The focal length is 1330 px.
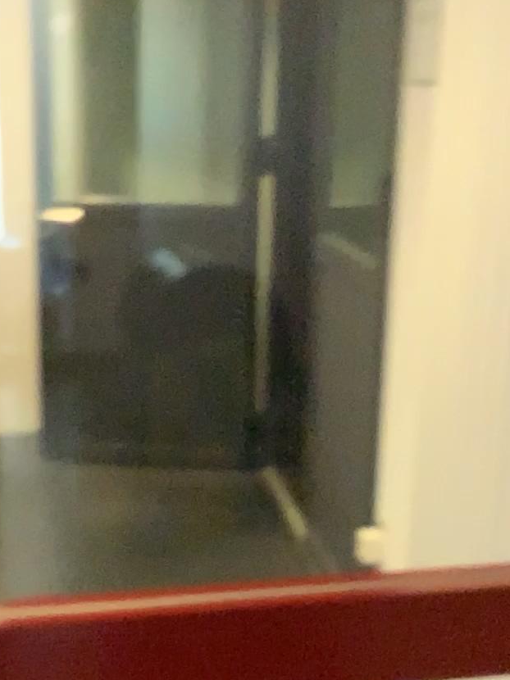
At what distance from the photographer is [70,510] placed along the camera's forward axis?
4.82m

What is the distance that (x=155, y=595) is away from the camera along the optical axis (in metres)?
1.10

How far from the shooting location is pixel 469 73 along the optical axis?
7.70 feet

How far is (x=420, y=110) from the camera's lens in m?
2.47

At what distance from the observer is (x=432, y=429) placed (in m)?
2.45

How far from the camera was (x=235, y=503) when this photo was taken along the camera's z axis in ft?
15.8

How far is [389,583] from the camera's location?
1.16 meters

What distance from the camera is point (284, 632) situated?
114cm
